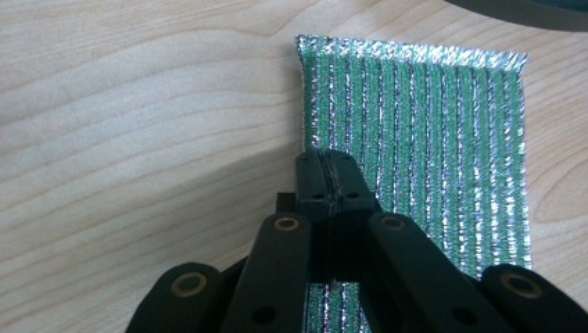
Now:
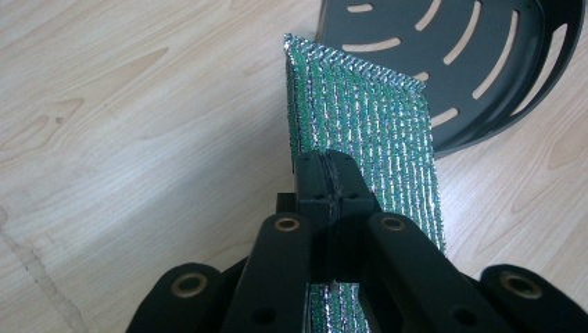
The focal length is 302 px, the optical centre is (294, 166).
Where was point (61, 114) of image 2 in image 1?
out of view
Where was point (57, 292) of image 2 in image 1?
out of view
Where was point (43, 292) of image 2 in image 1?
out of view
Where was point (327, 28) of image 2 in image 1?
out of view
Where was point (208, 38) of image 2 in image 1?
out of view
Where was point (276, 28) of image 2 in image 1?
out of view
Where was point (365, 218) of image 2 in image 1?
on the gripper
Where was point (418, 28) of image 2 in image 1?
out of view
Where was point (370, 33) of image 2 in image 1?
out of view
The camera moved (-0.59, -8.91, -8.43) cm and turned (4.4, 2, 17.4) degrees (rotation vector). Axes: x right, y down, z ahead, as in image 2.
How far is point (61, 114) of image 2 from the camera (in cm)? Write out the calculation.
In image 1: out of view, so can't triangulate
Estimated depth ≈ 21.3 cm
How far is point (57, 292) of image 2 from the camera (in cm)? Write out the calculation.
In image 1: out of view, so can't triangulate
Estimated depth ≈ 18.7 cm
